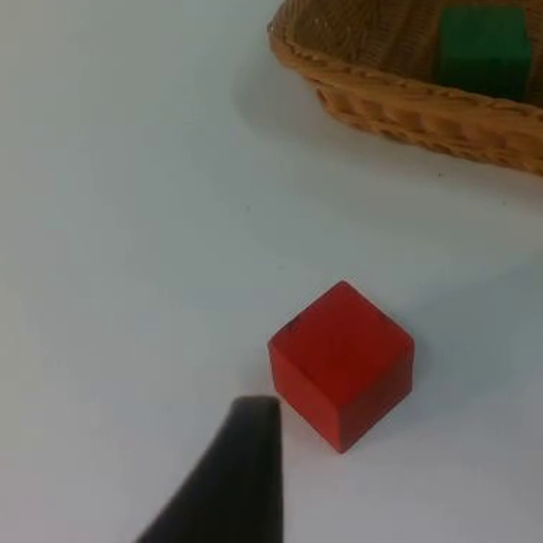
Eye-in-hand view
In relation to the basket near (x=488, y=131), is the red cube near (x=341, y=363) right or left in the image?
Left
Compared with the basket near (x=488, y=131), is the red cube near (x=341, y=363) down or up in the picture?
Down
At a 4cm opening, is the red cube near (x=341, y=363) narrow enough for the gripper fingers?
No
